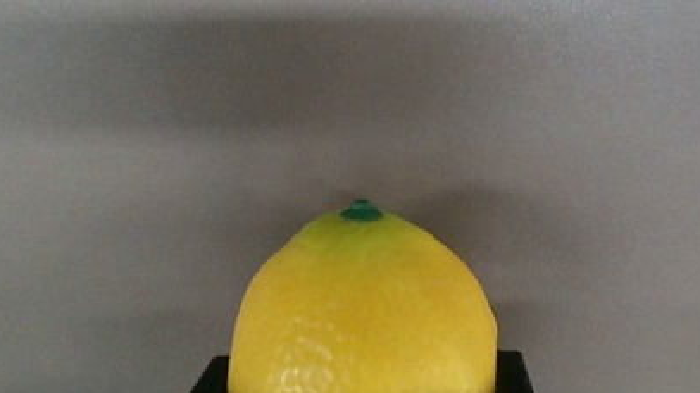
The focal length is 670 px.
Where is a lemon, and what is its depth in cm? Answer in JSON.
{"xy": [364, 352], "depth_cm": 12.3}
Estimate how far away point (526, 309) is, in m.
0.17
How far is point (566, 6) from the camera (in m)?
0.15
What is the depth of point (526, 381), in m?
0.14
